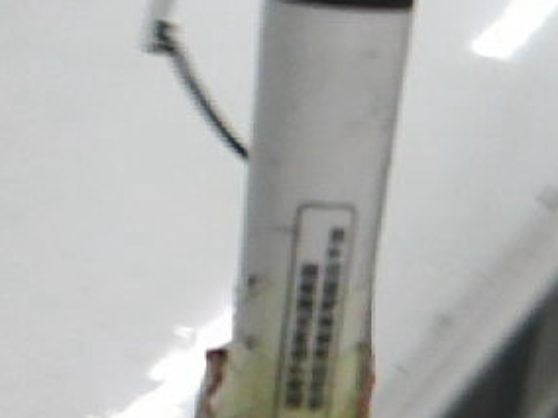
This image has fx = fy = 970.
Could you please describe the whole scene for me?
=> A white cylindrical object with a dark band at its top edge stands out against a pale, glossy background. Its lower part looks yellowed, with reddish-brown ragged edges, and it carries a boxed label with dark, blurry characters. A thin dark cord or strip curves in from the upper left, and a blurry grey and dark area fills the lower right.
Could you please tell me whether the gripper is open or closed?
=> It can't be clearly determined.
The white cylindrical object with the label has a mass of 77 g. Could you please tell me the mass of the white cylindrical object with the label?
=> The white cylindrical object has a mass of 77 g.
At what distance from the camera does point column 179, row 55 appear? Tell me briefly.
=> Close to 0.291 meters.
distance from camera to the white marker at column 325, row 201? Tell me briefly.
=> Approximately 0.088 meters.
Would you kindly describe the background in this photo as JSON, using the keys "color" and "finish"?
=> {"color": "white or pale grey", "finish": "glossy, with bright reflections"}
